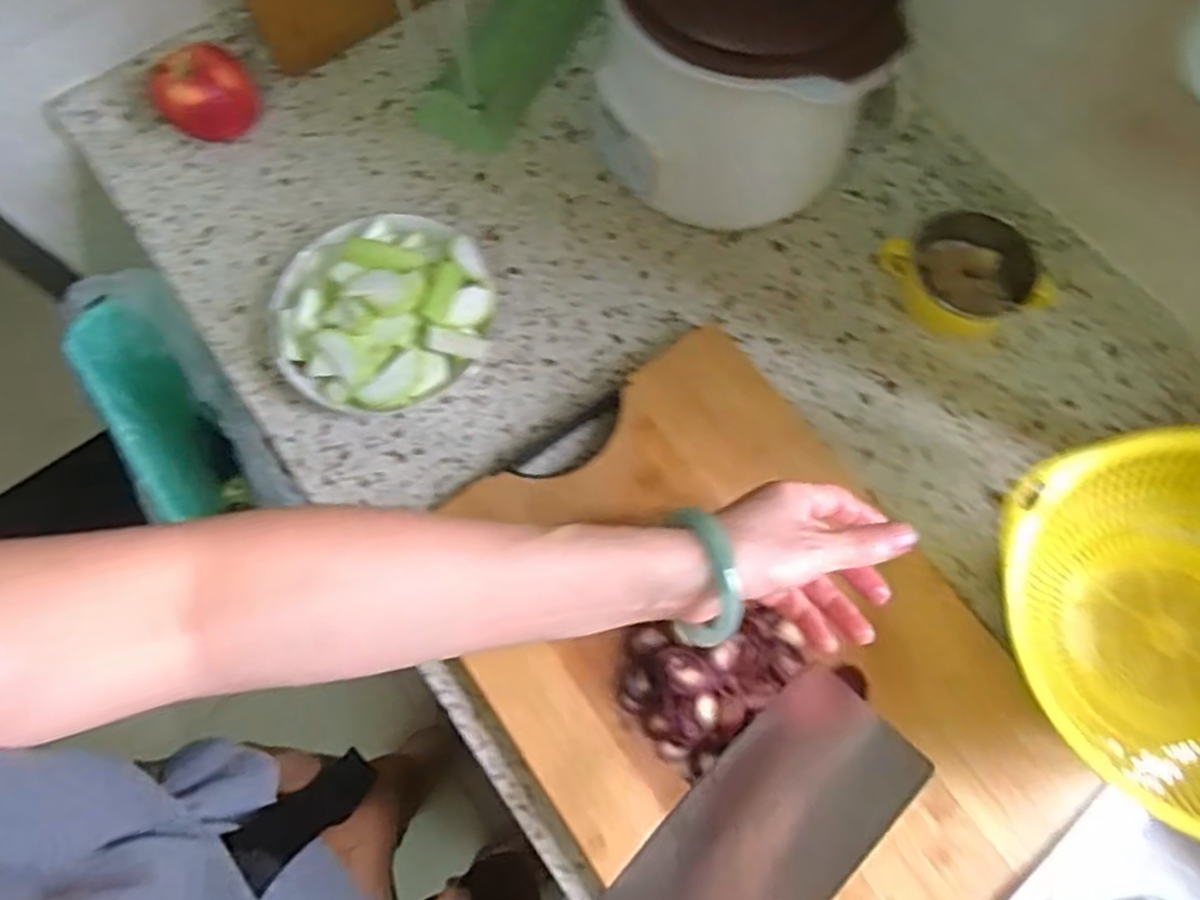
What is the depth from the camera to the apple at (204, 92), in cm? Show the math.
Opposite edges: (145, 92), (260, 92)
Actual span across the line of sight: about 9.8 cm
Span in the image = 260 - 145 = 115 px
Focal length: about 770 px
Distance = focal length * actual span / span in the image = 770 * 9.8 / 115 = 65.6 cm
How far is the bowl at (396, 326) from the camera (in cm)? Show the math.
Opposite edges: (267, 313), (495, 313)
Actual span across the line of sight: about 17.7 cm
Span in the image = 495 - 267 = 228 px
Distance = focal length * actual span / span in the image = 770 * 17.7 / 228 = 59.8 cm
